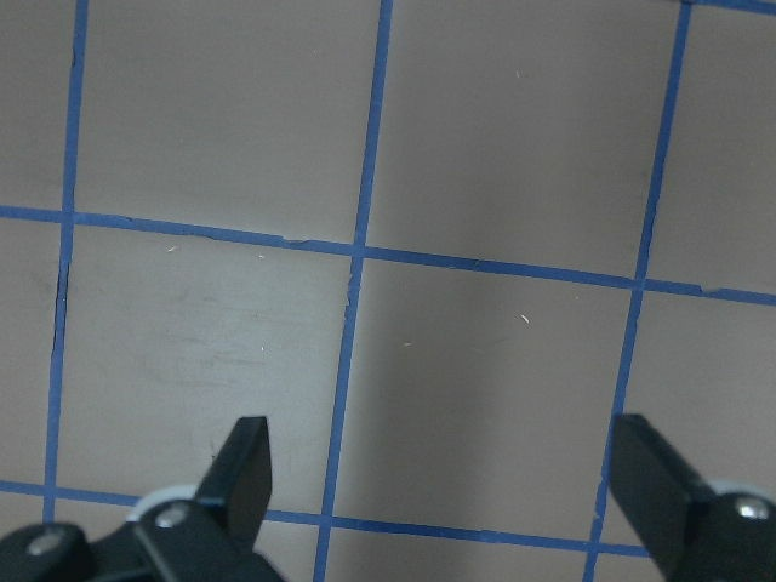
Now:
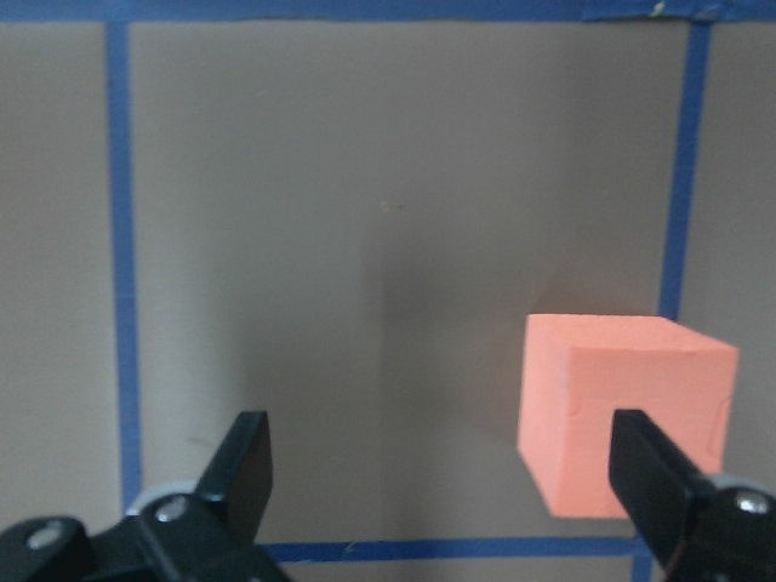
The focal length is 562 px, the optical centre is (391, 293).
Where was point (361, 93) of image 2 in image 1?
[528, 43]
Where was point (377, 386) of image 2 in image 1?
[515, 195]
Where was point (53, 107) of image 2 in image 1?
[374, 28]
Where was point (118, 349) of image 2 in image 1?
[386, 156]
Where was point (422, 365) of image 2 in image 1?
[540, 187]
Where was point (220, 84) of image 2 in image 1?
[459, 28]
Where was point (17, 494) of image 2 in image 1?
[320, 226]
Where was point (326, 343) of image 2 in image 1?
[492, 168]
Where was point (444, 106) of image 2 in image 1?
[569, 54]
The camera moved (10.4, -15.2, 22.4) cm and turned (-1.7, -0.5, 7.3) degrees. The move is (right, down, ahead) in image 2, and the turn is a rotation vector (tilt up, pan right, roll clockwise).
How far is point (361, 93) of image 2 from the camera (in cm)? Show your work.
Same point in image 1: (528, 43)
Lens distortion: small
Corrected for the turn = (528, 43) rotated by (1.7, 0.5, -7.3) degrees = (501, 6)
Disparity in x = 501 − 361 = 140 px
Pixels from centre = 501 − 391 = 110 px
Depth = (focal length × move right − pixels from centre × move ahead) ÷ disparity = (562 × 10.4 − 110 × 22.4) ÷ 140 = (5844.8 − 2464) ÷ 140 = 3380.8 ÷ 140 = 24.1 cm
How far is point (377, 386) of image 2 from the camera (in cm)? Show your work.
Same point in image 1: (515, 195)
Lens distortion: small
Corrected for the turn = (515, 195) rotated by (1.7, 0.5, -7.3) degrees = (506, 162)
Disparity in y = 162 − 386 = -224 px
Pixels from centre = 162 − 293 = -131 px
Depth = (focal length × move down − pixels from centre × move ahead) ÷ disparity = (562 × (-15.2) − (-131) × 22.4) ÷ (-224) = (-8542.4 − (-2934.4)) ÷ (-224) = -5608 ÷ (-224) = 25.0 cm
